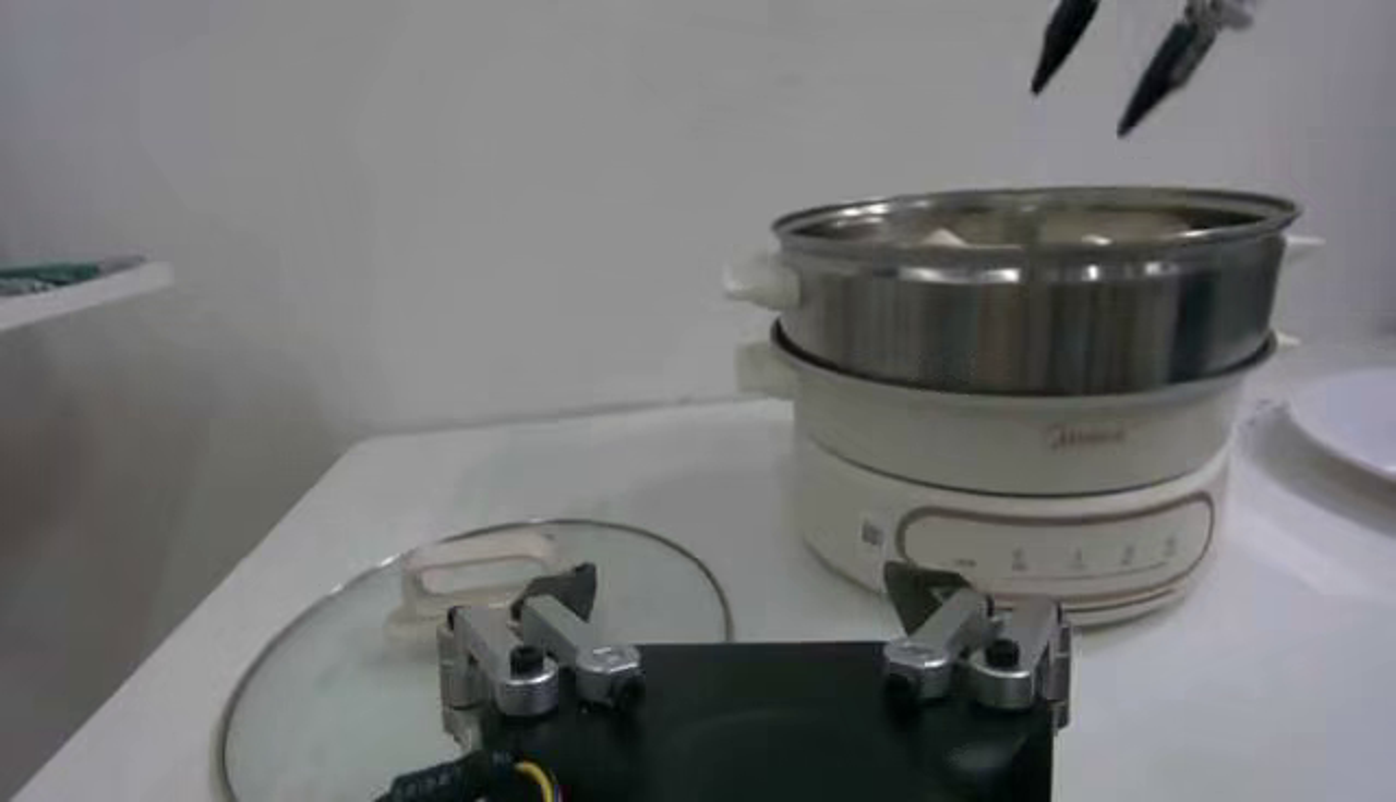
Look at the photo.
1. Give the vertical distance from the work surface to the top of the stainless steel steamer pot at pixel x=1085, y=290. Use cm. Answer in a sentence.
Its top is 22.0 cm up.
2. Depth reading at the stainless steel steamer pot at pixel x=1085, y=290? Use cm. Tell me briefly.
Maybe 32.4 cm.
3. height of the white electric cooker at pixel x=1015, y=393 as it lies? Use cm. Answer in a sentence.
Its top is 21.9 cm up.
